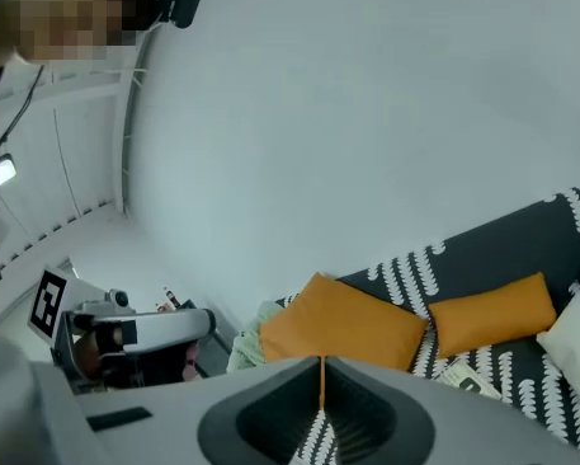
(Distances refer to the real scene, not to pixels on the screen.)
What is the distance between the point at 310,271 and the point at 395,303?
0.440 metres

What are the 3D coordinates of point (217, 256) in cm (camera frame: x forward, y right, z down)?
(141.7, -54.0, 16.3)

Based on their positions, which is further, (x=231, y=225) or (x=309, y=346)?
(x=231, y=225)

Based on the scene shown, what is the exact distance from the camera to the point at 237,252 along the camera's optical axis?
123.9cm

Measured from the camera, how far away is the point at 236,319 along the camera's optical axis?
172.5 cm

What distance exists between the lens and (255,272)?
3.975ft

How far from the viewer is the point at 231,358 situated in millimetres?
927

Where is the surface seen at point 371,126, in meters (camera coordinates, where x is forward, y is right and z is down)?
(0.560, 0.247, -0.352)

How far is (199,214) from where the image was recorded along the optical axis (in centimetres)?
135.1

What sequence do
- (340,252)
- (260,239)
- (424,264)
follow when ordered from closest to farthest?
(424,264) < (340,252) < (260,239)

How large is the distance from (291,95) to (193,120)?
68.7 centimetres

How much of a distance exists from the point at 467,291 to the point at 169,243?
2.417 m

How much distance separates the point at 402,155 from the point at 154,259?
302.2 centimetres

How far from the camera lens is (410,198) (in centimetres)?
55.8

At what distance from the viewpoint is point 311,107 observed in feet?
2.152

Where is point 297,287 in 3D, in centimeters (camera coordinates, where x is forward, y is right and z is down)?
(103.9, 3.7, 30.5)

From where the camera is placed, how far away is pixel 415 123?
0.476m

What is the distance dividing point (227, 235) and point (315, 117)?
86.2cm

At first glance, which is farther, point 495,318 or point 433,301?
point 433,301

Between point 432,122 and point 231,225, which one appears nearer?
point 432,122

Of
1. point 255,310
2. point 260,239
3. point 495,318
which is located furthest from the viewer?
point 255,310

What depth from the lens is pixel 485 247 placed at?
40.2 cm

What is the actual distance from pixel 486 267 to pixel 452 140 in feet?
1.320
